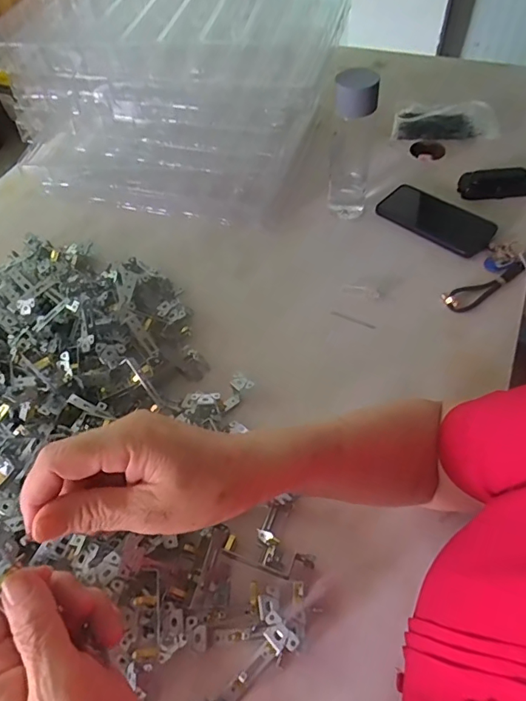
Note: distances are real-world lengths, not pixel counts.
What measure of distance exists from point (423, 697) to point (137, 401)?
0.382 meters

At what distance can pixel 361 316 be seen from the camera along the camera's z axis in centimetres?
61.5

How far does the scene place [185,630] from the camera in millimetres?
406

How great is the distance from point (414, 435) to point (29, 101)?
0.713 metres

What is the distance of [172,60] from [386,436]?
0.521 m

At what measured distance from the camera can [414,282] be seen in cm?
64.7

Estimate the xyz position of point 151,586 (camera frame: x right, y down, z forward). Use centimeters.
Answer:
(-10.2, 21.6, 42.3)

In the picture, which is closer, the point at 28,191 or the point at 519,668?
the point at 519,668

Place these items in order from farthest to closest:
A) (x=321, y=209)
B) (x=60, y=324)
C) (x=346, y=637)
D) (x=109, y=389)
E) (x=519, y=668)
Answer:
1. (x=321, y=209)
2. (x=60, y=324)
3. (x=109, y=389)
4. (x=346, y=637)
5. (x=519, y=668)

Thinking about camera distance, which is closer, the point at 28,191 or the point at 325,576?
the point at 325,576

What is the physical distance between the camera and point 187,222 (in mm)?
716

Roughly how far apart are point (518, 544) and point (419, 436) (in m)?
0.125

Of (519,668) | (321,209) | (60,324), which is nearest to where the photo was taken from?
(519,668)

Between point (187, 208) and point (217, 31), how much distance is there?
253mm

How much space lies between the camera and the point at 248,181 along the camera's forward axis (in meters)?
0.700

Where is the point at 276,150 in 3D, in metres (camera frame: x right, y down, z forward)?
(0.019, -0.291, 0.672)

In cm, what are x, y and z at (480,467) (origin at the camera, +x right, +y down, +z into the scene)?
(17.0, 9.1, 36.2)

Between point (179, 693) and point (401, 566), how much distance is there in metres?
0.225

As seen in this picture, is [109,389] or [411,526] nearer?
[411,526]

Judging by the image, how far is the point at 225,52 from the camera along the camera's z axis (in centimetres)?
55.1

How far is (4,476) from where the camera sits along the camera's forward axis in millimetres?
454

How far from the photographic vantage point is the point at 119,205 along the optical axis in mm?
766

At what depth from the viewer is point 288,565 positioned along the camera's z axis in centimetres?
44.5
